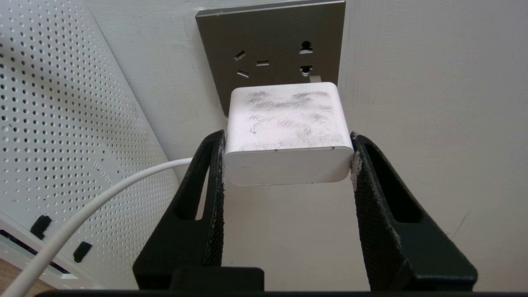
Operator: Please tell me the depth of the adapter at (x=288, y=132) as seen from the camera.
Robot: about 0.119 metres
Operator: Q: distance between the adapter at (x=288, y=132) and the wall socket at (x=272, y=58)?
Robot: about 0.075 metres
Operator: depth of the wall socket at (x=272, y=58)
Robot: about 0.174 metres
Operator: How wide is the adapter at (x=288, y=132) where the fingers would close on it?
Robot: about 0.054 metres
